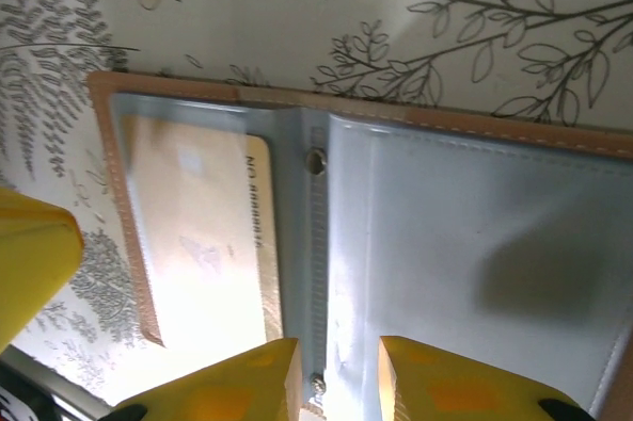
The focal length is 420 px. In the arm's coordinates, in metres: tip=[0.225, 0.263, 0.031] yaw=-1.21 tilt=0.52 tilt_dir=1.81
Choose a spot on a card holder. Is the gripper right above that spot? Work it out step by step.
Card holder: pixel (501, 242)
Going straight down, the gripper lands at: (377, 309)
Gap right in the picture ≈ 0.028 m
Gap up in the picture ≈ 0.026 m
Picture right, in the arm's axes = (cos(yaw), sin(yaw)) = (cos(-1.21), sin(-1.21)) = (0.353, -0.936)
Picture up, in the arm's axes = (-sin(yaw), cos(yaw)) = (0.936, 0.353)
Move = gap right × picture right + gap up × picture up = 0.028 × (0.353, -0.936) + 0.026 × (0.936, 0.353) = (0.034, -0.017) m
Goal = tip + move = (0.225, 0.263) + (0.034, -0.017) = (0.259, 0.246) m
Distance to move = √(0.034² + (-0.017)²) = 0.038 m
Lined up (within 0.02 m)? 0.038 ≥ 0.02, so no
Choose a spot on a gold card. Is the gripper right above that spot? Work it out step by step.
Gold card: pixel (200, 183)
Going straight down, the gripper lands at: (377, 309)
Gap right in the picture ≈ -0.049 m
Gap up in the picture ≈ 0.030 m
Picture right, in the arm's axes = (cos(yaw), sin(yaw)) = (cos(-1.21), sin(-1.21)) = (0.353, -0.936)
Picture up, in the arm's axes = (-sin(yaw), cos(yaw)) = (0.936, 0.353)
Move = gap right × picture right + gap up × picture up = -0.049 × (0.353, -0.936) + 0.030 × (0.936, 0.353) = (0.011, 0.056) m
Goal = tip + move = (0.225, 0.263) + (0.011, 0.056) = (0.236, 0.319) m
Distance to move = √(0.011² + 0.056²) = 0.057 m
Lined up (within 0.02 m)? 0.057 ≥ 0.02, so no
